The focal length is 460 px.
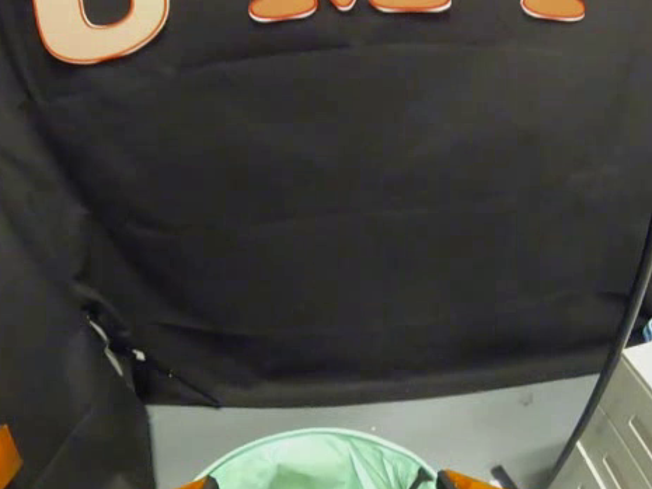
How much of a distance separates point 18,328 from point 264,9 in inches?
32.22

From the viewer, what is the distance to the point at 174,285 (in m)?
0.915

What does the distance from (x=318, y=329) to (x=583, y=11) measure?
959 mm

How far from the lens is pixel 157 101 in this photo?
719 mm

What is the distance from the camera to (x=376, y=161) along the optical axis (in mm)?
792

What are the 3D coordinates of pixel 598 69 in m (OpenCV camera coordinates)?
(0.533, -0.404, 0.704)

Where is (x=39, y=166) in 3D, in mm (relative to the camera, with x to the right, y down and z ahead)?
(-556, -187, 739)

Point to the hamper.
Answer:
[316,479]

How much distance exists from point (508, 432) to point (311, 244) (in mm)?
713

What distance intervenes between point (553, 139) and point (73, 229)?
3.185ft

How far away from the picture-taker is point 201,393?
1.081m

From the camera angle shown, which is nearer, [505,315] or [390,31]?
[390,31]

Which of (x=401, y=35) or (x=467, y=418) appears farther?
(x=467, y=418)

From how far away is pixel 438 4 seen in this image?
2.150 ft

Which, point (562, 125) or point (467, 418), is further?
point (467, 418)

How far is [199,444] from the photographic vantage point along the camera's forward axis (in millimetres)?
1000

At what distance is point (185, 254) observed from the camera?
87.8 cm

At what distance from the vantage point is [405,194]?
822 millimetres
